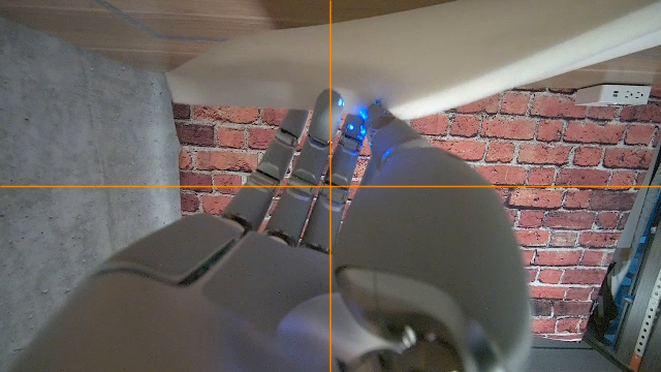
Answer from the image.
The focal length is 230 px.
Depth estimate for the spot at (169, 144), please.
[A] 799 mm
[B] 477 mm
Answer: [A]
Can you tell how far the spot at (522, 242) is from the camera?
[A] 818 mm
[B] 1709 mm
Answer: [A]
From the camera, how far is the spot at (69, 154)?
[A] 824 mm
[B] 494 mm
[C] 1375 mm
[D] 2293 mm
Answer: [B]
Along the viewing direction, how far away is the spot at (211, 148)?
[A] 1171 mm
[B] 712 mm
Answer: [B]
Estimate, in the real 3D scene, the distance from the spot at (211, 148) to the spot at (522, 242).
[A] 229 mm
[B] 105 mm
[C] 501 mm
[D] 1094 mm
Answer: [D]
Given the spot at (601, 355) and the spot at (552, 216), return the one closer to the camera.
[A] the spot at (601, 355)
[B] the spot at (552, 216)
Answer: [B]
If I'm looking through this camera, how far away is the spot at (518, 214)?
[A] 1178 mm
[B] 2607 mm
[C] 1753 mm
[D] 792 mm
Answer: [D]
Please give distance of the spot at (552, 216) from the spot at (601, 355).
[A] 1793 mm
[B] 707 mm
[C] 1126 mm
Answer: [A]
